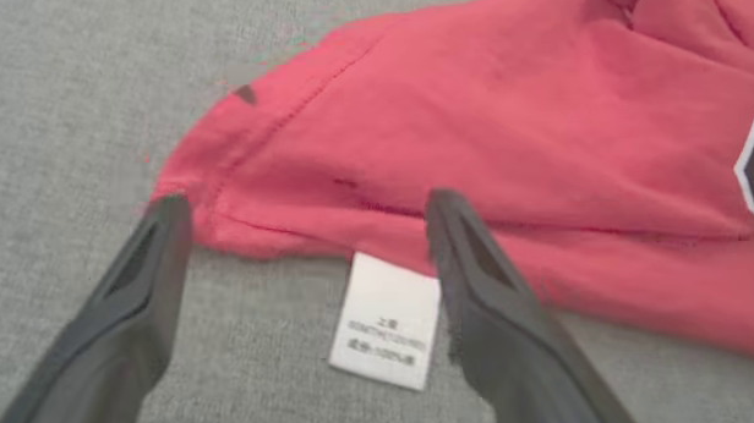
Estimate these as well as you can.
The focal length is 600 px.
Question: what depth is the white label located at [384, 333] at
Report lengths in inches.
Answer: approximately 6.3 inches

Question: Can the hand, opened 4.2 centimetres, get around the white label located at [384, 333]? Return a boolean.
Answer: true

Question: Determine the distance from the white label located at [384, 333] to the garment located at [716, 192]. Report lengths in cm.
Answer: approximately 13.1 centimetres

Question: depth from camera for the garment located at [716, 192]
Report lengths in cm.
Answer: approximately 20.2 centimetres

